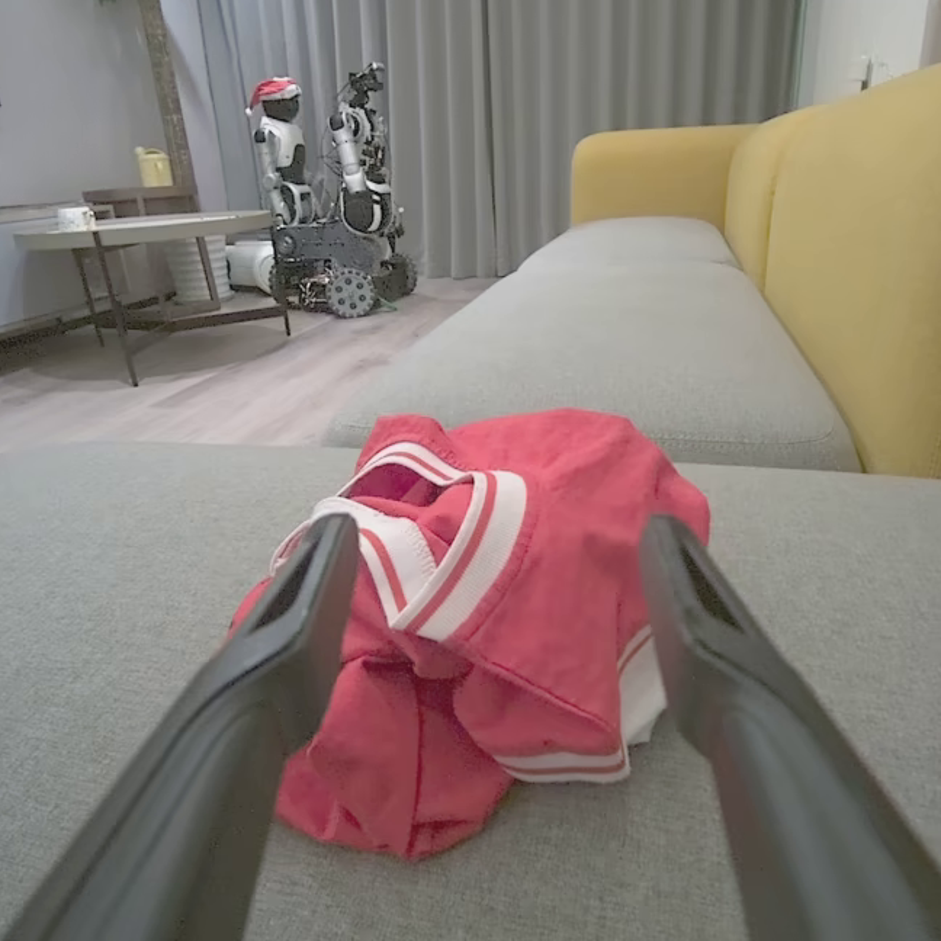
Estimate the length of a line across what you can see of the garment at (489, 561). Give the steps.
Actual span ~ 15.5 cm
Edge pixels: (485, 422), (496, 802)
Apparent span = sqrt((496 - 485)**2 + (802 - 422)**2) = 380 px
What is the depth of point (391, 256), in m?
3.267
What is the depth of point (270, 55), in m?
3.719
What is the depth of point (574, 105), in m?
3.491
